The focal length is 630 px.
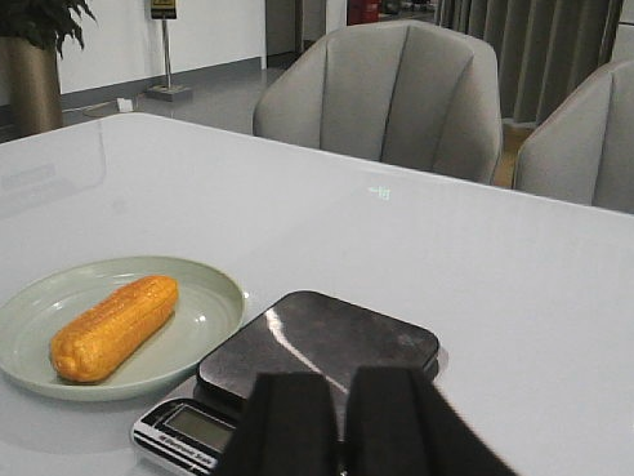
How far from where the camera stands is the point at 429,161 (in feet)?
3.924

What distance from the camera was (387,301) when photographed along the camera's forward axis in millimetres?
596

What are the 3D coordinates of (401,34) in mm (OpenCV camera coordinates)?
(165, -398, 1247)

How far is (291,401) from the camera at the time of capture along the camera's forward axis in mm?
94

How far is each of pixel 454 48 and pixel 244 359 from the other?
90.7 cm

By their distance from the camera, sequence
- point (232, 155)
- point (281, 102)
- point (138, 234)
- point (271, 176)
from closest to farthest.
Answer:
point (138, 234) → point (271, 176) → point (232, 155) → point (281, 102)

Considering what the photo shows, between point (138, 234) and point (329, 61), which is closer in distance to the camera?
point (138, 234)

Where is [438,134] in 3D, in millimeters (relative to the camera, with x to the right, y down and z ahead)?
(226, -191, 1178)

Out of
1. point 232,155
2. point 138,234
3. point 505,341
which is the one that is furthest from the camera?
point 232,155

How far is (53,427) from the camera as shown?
17.09 inches

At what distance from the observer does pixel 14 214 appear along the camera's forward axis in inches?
29.91

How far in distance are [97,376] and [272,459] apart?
0.408 meters

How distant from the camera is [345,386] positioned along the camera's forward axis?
419 mm

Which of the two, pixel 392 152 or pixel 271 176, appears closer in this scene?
pixel 271 176

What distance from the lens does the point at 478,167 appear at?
1083 millimetres

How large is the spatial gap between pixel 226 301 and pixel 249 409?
0.469 m

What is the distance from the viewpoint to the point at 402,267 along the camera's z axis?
660mm

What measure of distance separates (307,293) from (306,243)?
0.604 ft

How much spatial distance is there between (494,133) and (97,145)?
0.650 m

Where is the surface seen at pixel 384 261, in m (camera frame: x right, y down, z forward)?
(0.072, 0.025, 0.672)

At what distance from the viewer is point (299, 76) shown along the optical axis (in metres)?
1.250

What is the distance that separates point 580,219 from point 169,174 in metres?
0.552

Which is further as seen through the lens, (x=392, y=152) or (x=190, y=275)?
(x=392, y=152)
